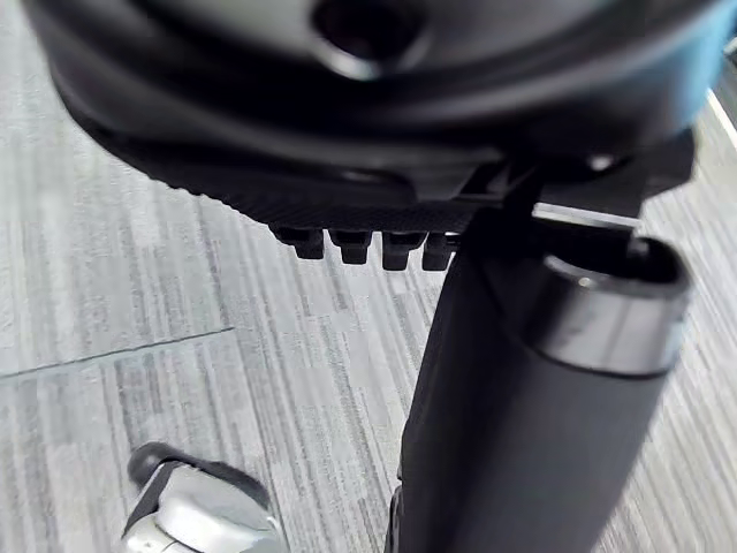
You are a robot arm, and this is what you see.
Query: Which object has the greater depth, point x=98, y=190 or point x=27, y=468? Reply in plain English.
Result: Point x=98, y=190 is farther.
Query: So how far is point x=82, y=483 from point x=713, y=385, in centimeters? Reply in plain English.
Result: Approximately 146.6 centimeters.
Query: What is the Euclidean distance between point x=366, y=471 and point x=98, y=190, in centimeters? Reply in plain English.
Result: Around 64.0 centimeters.
Query: I need the depth offset of point x=713, y=385 relative to point x=327, y=439, please. (in centimeters) Reply in plain English.
Result: 40.7 centimeters behind.
Query: Kindly provide the distance between point x=27, y=468 and point x=221, y=445. (in centimeters) Reply in plain English.
Result: Approximately 23.8 centimeters.
Query: delta depth point x=366, y=471 vs point x=82, y=483, in centimeters? Reply in plain English.
Result: Roughly 13.8 centimeters farther from the camera.
